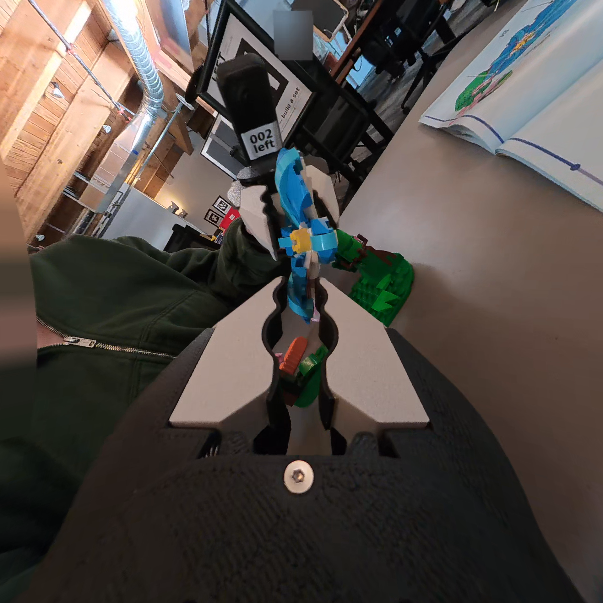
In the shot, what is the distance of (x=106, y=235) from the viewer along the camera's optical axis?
4.995 meters

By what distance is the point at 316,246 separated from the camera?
0.130m

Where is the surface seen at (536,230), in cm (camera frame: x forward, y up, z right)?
(13.0, 3.6, 12.0)

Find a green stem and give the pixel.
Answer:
[345,245]

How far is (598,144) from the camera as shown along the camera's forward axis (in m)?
0.118

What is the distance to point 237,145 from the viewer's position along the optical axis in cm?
142.3

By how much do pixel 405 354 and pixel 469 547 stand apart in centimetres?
4.9

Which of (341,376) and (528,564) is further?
(341,376)

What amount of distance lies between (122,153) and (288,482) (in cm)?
555.4

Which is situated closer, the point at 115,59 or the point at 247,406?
the point at 247,406

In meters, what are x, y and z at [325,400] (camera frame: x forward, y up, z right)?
(0.073, -0.029, 0.007)

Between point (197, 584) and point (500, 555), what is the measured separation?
48mm

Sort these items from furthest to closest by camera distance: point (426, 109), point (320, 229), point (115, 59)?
1. point (115, 59)
2. point (426, 109)
3. point (320, 229)

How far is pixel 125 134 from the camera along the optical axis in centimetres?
407.6

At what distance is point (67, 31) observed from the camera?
2.562m

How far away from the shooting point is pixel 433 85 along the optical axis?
0.350 meters

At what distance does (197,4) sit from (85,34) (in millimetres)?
2431

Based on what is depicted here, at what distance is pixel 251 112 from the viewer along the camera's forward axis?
240 millimetres
